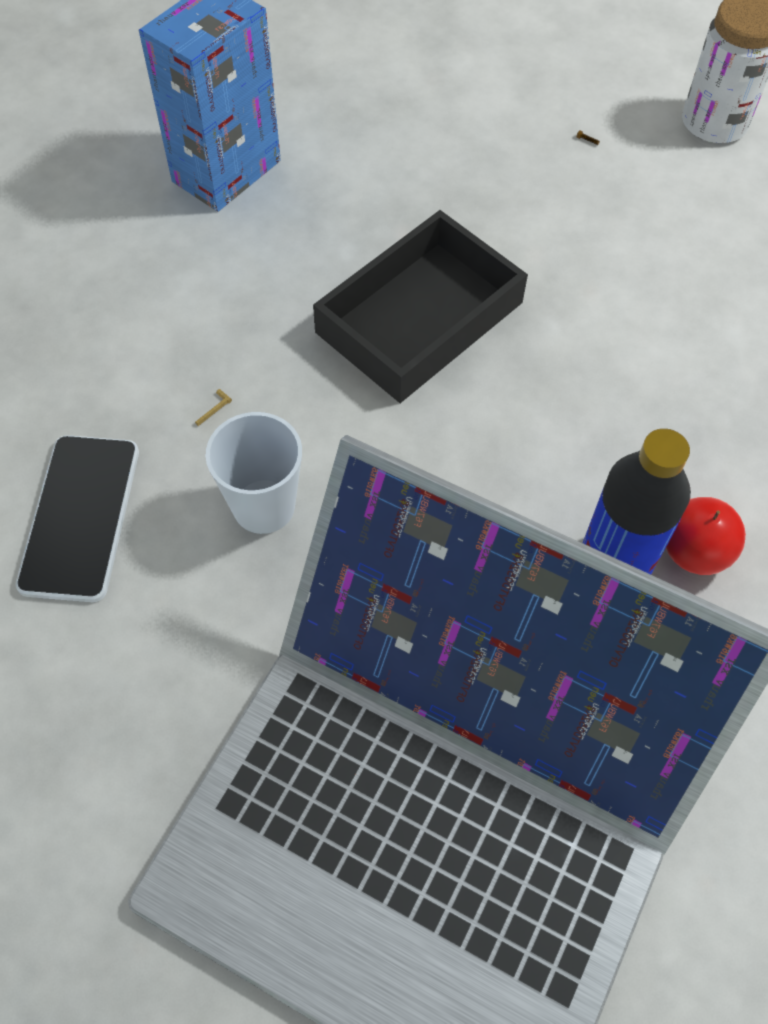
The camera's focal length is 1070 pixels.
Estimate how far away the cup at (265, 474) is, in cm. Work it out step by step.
Physical span: about 9.0 cm
Opposite edges: (234, 417), (289, 518)
Apparent span = sqrt((289 - 234)^2 + (518 - 417)^2) = 115 px
Depth = focal length * physical span / apparent span = 1070 * 9.0 / 115 = 83.7 cm
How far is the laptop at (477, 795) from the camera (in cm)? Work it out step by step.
Physical span: about 30.2 cm
Opposite edges: (255, 693), (654, 877)
Apparent span = sqrt((654 - 255)^2 + (877 - 693)^2) = 439 px
Depth = focal length * physical span / apparent span = 1070 * 30.2 / 439 = 73.6 cm
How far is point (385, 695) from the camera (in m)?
0.762
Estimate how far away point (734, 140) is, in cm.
105.5
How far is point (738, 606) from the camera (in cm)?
82.2
